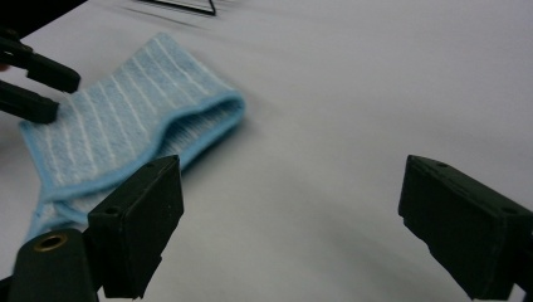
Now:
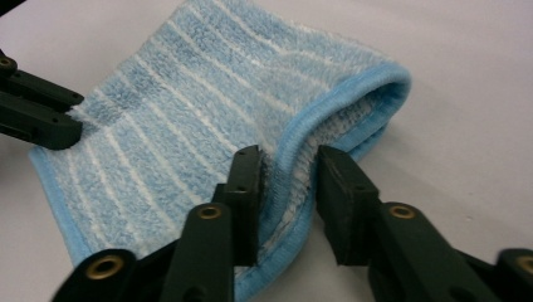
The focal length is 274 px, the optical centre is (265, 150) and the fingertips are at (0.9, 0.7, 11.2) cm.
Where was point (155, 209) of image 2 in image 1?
[91, 163]
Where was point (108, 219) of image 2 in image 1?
[66, 171]
